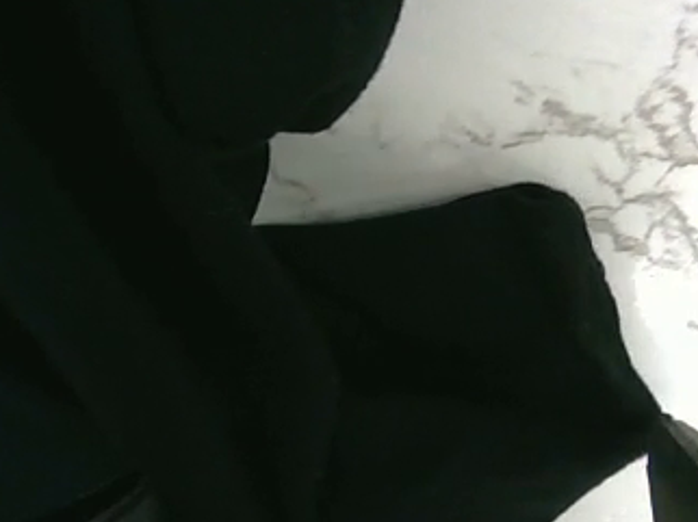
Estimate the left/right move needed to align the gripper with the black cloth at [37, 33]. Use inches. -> Roughly 2.2 inches to the left for the black cloth at [37, 33].
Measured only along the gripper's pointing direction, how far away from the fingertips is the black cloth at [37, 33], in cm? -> 2.9 centimetres along the approach axis.
